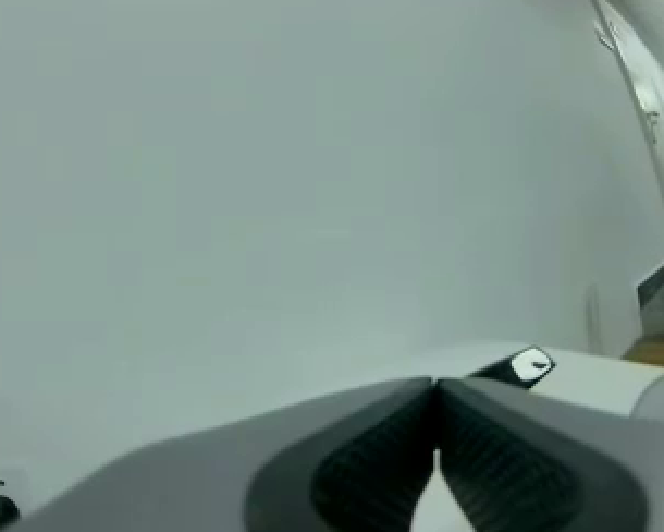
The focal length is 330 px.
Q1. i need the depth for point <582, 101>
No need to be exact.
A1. About 95 cm

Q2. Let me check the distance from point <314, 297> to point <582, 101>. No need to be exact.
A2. About 131 cm

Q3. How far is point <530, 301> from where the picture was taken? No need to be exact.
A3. About 66 cm

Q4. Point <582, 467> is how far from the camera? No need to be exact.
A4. About 5 cm

